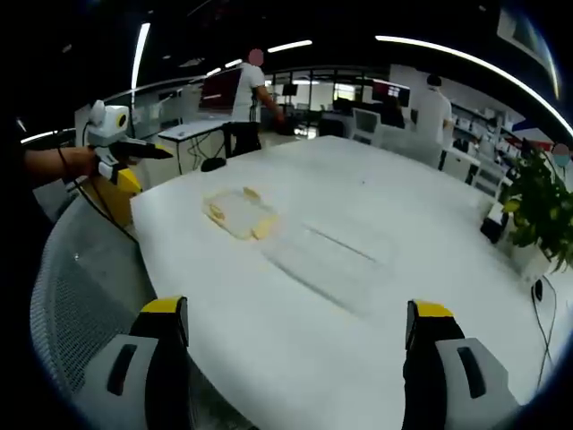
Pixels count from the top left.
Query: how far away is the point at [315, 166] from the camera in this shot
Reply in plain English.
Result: The point at [315, 166] sits 64.8 centimetres from the camera.
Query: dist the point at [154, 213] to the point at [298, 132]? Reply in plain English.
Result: The distance separating the point at [154, 213] and the point at [298, 132] is roughly 475.2 centimetres.
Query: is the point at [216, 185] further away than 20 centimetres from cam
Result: Yes
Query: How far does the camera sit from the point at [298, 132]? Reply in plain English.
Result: From the lens, the point at [298, 132] is about 457.2 centimetres away.
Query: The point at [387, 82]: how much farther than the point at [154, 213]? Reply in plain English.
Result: Behind the point at [154, 213], at a greater camera distance, sits the point at [387, 82], by 209.4 centimetres.
